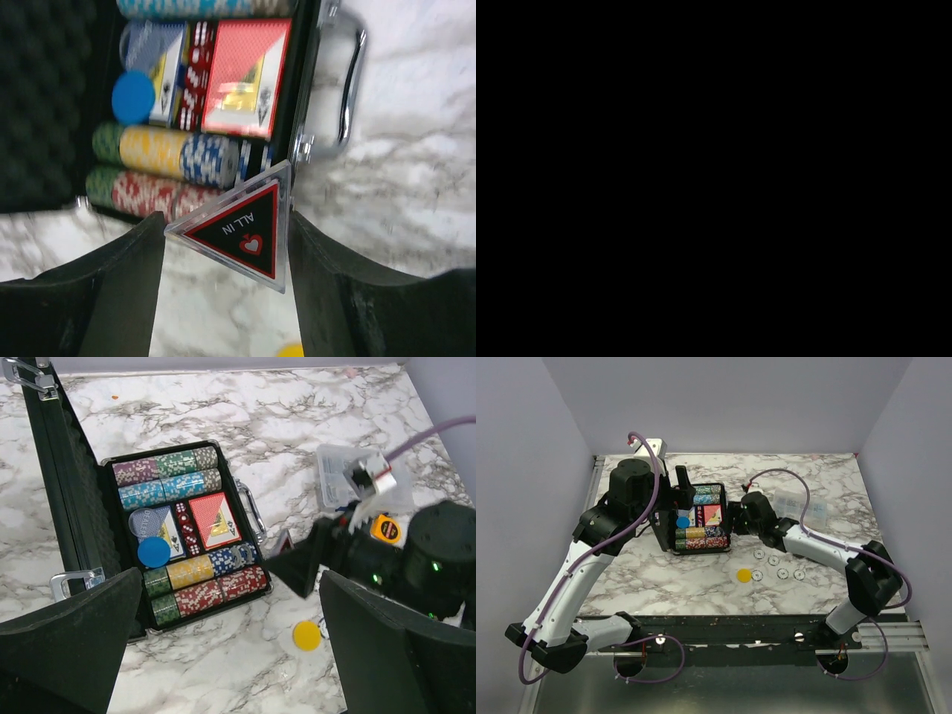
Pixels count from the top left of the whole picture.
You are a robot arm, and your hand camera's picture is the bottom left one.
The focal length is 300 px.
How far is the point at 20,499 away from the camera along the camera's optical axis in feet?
1.577

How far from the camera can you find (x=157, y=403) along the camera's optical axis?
0.595m

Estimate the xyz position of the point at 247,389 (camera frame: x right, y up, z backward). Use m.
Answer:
(0.022, 0.319, -0.657)

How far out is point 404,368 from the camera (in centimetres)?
80.4

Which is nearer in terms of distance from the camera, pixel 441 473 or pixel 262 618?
pixel 262 618

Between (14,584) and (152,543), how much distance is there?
20.8 centimetres

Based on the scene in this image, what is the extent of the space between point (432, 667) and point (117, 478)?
0.496m

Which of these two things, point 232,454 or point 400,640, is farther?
point 232,454

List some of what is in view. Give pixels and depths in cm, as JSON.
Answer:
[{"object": "round blue disc", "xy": [152, 552], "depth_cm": 46.9}, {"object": "small yellow tape measure", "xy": [386, 530], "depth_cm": 60.1}]

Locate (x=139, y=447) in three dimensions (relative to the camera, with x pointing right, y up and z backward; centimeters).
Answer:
(-18.1, 16.3, -55.7)

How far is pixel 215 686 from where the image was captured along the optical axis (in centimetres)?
46.0

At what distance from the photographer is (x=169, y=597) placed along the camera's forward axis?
0.445 m

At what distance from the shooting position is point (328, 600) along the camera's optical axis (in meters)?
0.133

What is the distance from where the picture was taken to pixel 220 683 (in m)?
0.463

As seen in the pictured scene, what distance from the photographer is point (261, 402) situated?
0.655m

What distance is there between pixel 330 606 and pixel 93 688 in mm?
98

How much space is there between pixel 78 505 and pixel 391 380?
84.0 centimetres

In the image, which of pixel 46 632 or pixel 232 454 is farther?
pixel 232 454
